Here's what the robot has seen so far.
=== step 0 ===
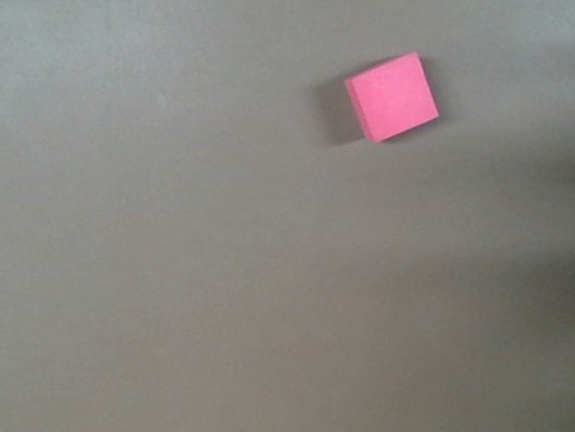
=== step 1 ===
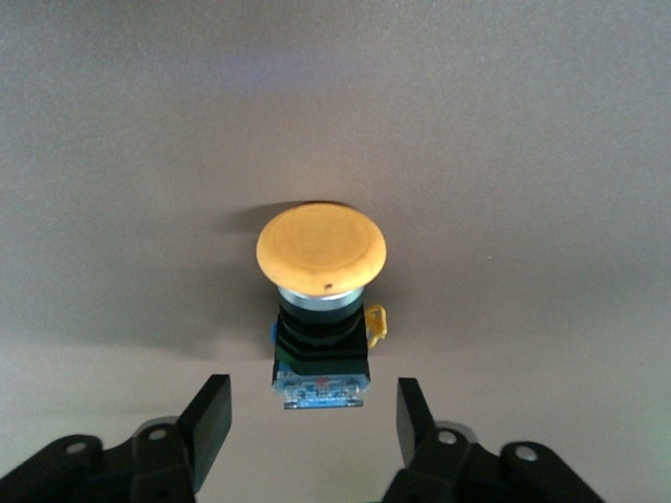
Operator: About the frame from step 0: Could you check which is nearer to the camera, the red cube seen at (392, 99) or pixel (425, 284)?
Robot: The closer one is the red cube seen at (392, 99).
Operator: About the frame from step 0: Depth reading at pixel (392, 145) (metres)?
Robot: The depth is 0.622 meters.
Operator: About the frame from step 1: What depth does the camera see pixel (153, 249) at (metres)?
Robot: Approximately 0.141 meters.
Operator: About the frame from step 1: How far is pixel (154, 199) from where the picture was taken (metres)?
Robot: 0.128 meters from the camera.
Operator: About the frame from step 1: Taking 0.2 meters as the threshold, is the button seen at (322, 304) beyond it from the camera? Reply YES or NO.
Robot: NO
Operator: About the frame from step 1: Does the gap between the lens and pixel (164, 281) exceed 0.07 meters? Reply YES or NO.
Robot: YES
